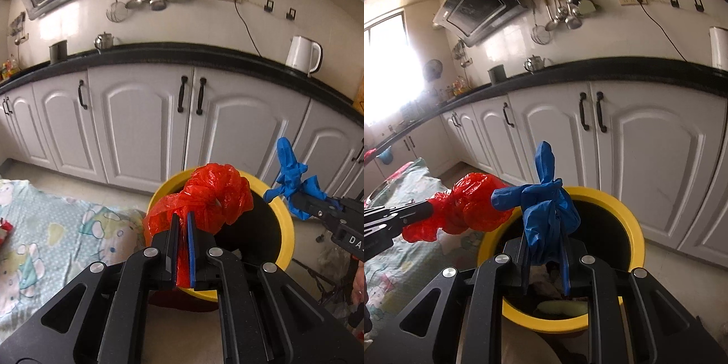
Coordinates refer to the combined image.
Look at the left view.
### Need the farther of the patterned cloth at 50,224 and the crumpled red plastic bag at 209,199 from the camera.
The patterned cloth.

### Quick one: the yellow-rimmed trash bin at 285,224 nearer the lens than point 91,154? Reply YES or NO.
YES.

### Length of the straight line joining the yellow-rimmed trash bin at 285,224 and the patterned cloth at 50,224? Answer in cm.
Around 40.0cm.

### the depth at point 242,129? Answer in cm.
Around 54.4cm.

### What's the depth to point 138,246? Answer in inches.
Around 8.5in.

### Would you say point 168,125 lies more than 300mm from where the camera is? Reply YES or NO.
YES.

